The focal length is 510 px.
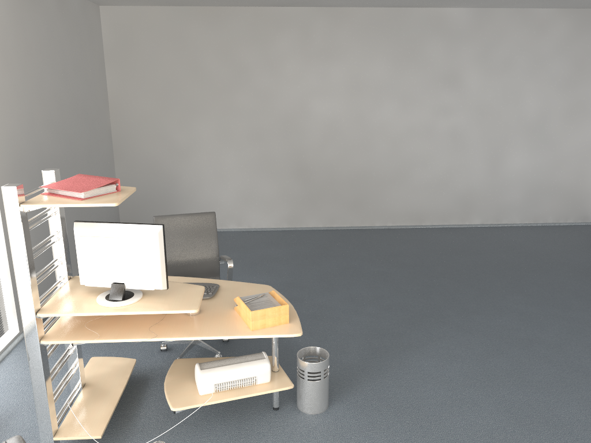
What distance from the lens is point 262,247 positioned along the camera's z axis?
21.6 feet

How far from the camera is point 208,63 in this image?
6.73m

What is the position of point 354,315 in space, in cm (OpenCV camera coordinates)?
(53, 86, 465)

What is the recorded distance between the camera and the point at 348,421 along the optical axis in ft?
10.5

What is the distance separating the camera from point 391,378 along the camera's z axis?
12.0 feet

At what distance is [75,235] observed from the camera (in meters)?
2.82

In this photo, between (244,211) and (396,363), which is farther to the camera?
(244,211)

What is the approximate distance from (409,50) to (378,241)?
2.58 metres

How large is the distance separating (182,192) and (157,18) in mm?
2285

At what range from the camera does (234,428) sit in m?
3.14

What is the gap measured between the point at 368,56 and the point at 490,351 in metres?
4.30

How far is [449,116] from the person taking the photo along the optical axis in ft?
23.3

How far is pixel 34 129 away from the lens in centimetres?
460

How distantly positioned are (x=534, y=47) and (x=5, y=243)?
6.71 meters

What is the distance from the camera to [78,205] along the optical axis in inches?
99.2

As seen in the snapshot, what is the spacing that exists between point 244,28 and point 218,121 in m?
1.25

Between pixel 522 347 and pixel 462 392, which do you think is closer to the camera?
pixel 462 392

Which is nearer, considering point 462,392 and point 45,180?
point 45,180

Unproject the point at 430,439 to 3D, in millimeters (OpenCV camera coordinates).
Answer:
(799, 1296, 3036)

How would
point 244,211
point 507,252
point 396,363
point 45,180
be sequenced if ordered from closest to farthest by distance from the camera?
point 45,180
point 396,363
point 507,252
point 244,211

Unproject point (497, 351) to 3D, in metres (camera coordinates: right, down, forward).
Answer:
(1.59, 1.02, 4.03)

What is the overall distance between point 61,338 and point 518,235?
6166mm

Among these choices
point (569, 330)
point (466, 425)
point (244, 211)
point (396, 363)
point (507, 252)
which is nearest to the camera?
point (466, 425)
